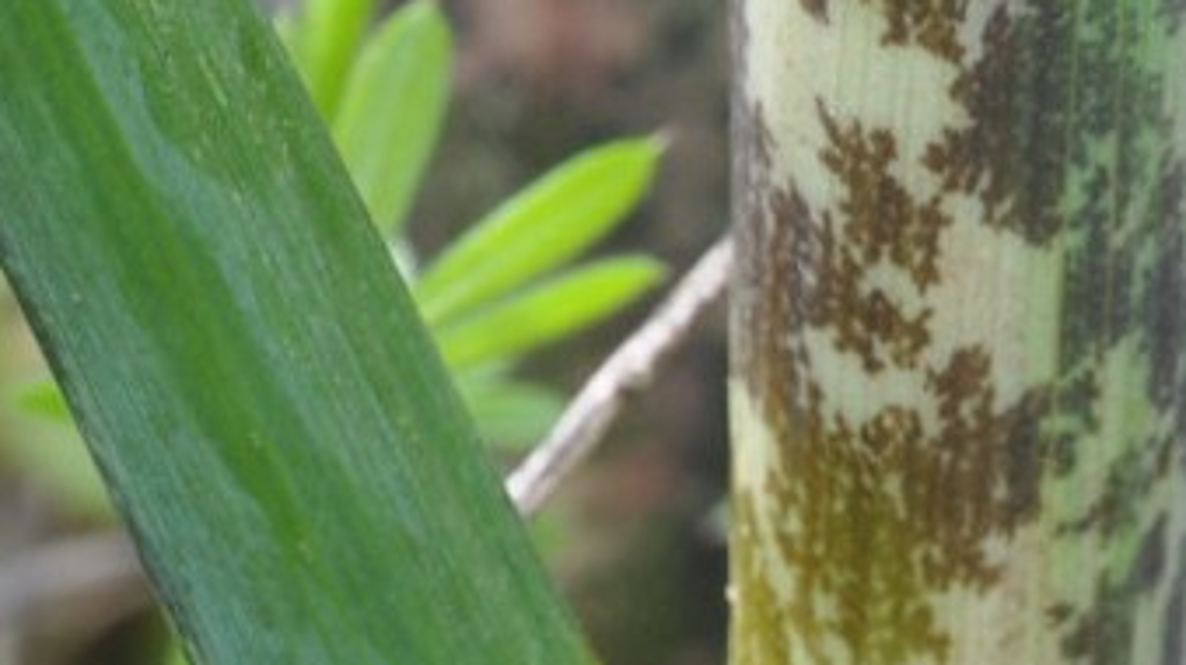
### Taking the spot at pixel (292, 243) as the reference, how far behind it is the bare branch seen at (617, 379) in depth?
4 cm

### Please compute the straight-line distance between the spot at pixel (292, 243) and the bare branch seen at (617, 379).
4 cm

### Estimate the camera's range to the spot at pixel (1072, 372).
22 cm

### Depth of the spot at pixel (1173, 229) from the viewer?
22 cm

### Say the depth of the spot at pixel (977, 47).
21 cm

